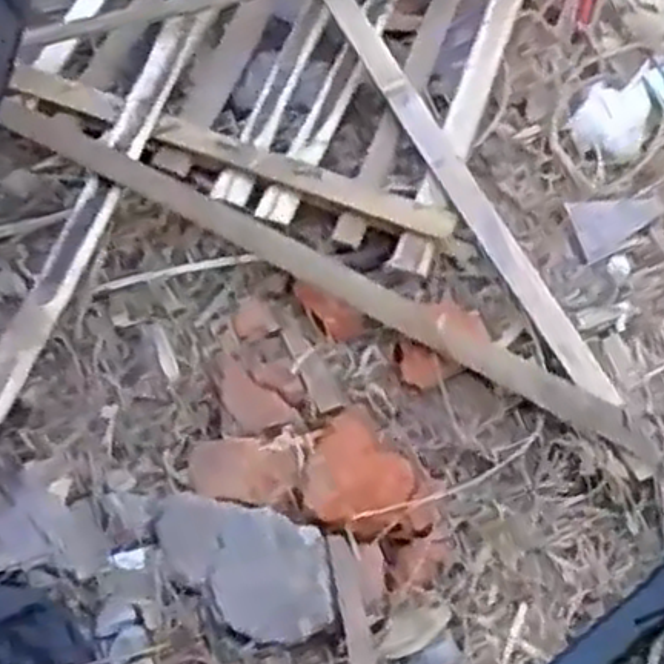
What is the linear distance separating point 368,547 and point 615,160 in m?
0.293

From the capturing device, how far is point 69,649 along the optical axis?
54.4cm

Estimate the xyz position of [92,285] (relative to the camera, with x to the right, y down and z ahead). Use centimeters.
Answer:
(-13.5, -2.6, 65.2)

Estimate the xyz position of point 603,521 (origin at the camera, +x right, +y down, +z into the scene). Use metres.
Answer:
(0.142, 0.099, 0.562)

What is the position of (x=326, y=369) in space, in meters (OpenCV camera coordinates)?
(-0.002, 0.021, 0.613)

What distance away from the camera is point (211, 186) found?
0.660 meters

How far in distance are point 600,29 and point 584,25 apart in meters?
0.012

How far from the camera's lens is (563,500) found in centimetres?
57.1

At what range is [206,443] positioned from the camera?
1.969ft

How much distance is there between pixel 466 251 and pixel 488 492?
0.497ft

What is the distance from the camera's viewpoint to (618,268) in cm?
65.2

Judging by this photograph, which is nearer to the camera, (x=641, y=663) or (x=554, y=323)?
(x=641, y=663)

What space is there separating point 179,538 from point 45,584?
2.67 inches

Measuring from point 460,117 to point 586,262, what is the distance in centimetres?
11.6

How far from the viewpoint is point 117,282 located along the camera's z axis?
645 mm

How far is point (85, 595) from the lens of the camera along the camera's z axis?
56.4cm

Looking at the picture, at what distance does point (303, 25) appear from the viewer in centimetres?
70.5

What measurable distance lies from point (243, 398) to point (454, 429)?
11.5 centimetres

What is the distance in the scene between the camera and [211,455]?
0.596 meters
